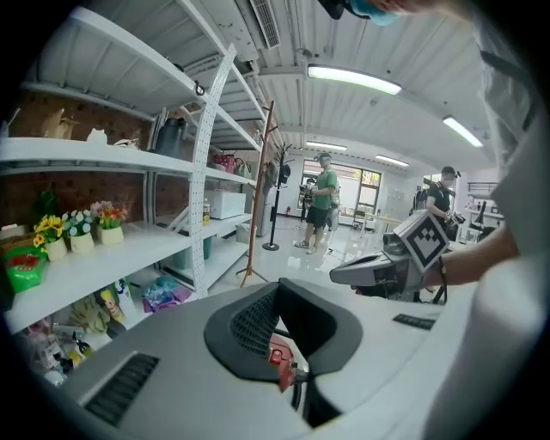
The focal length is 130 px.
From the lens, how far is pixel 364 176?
4.584 meters

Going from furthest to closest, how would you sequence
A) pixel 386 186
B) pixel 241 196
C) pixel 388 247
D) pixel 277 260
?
pixel 386 186 → pixel 277 260 → pixel 241 196 → pixel 388 247

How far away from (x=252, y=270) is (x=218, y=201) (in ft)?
2.323

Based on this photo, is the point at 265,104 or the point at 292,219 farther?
the point at 292,219

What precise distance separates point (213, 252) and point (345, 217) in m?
5.131

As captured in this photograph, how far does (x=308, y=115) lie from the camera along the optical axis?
8.363 feet

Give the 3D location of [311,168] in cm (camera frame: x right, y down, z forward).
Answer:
(125.7, -189.9, 453.5)

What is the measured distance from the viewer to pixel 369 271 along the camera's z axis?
16.7cm

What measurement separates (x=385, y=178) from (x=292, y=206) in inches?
162.21

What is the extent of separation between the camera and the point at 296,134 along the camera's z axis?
3533mm

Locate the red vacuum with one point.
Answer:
(277, 358)

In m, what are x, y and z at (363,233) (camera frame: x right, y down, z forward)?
(3.203, 0.523, 4.288)

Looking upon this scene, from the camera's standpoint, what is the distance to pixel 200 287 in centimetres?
80.1

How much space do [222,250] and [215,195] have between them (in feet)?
2.311

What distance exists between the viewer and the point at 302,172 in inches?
181.93

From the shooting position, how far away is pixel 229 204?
119.5 cm

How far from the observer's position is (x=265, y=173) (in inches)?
39.81

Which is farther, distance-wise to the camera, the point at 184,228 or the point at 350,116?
the point at 350,116
